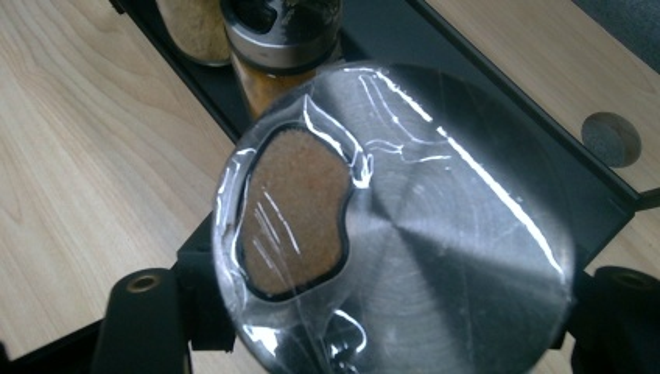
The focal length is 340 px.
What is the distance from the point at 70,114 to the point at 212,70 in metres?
0.118

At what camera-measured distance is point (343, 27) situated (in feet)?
1.013

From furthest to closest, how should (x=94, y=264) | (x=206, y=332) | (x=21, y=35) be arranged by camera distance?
(x=21, y=35) → (x=94, y=264) → (x=206, y=332)

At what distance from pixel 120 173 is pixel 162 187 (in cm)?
3.5

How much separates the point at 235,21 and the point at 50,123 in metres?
0.215

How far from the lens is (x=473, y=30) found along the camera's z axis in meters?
0.325

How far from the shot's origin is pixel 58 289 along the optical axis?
0.233 metres

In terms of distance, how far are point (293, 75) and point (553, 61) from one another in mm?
283

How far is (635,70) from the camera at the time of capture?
1.069 feet

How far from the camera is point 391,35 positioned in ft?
1.021

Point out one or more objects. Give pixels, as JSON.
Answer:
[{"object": "shiny-lidded spice jar", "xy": [397, 226]}]

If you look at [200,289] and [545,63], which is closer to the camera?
[200,289]

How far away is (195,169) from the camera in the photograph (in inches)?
10.45

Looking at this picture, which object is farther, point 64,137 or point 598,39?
point 598,39

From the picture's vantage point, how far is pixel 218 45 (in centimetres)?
25.5

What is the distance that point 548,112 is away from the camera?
0.304m

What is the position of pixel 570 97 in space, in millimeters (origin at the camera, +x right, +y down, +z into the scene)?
(223, -83, 311)

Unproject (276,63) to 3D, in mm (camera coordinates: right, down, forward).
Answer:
(-26, -59, 162)
